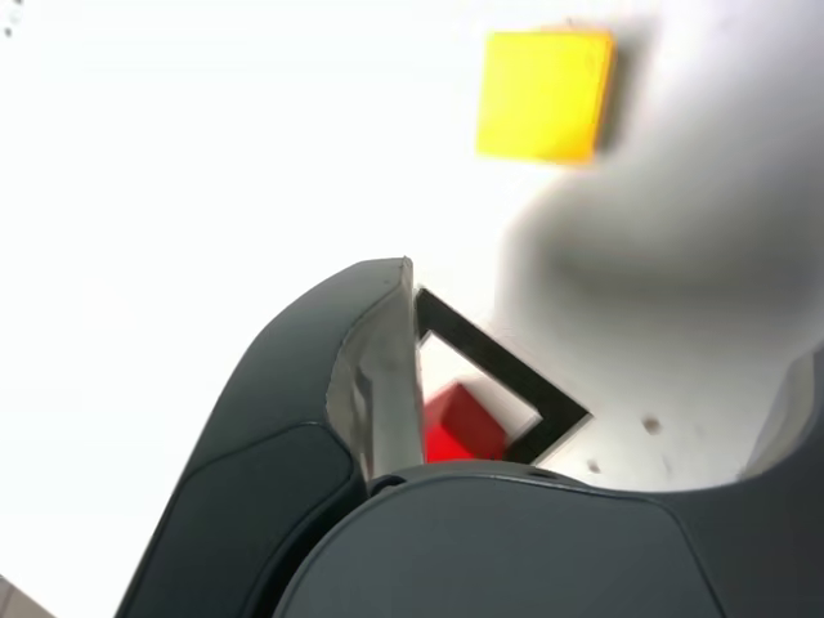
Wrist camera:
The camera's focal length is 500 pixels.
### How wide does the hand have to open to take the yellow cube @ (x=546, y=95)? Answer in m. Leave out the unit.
0.041

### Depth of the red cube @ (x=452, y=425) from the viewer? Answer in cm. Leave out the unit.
23.6

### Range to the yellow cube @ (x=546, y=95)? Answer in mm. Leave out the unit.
166

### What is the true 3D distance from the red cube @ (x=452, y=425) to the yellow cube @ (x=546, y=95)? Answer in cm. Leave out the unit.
14.6

